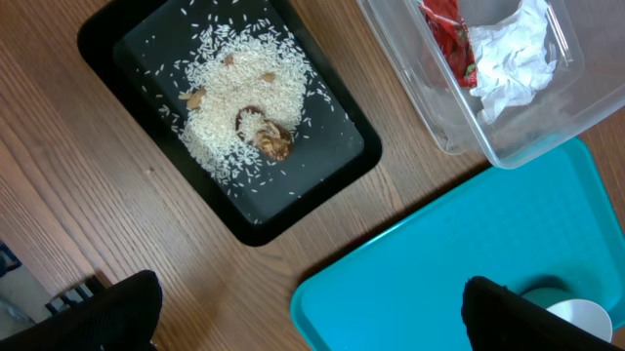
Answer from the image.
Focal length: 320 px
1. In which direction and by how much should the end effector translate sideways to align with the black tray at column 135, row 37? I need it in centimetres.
18.3 cm to the left, roughly.
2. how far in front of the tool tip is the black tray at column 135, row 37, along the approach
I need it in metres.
About 0.279 m.
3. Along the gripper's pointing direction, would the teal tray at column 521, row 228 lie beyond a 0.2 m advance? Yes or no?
Yes
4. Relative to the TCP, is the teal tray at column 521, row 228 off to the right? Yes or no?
Yes
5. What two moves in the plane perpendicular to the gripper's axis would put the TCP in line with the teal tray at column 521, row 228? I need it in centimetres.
You'd move 26.8 cm to the right and 16.7 cm down.
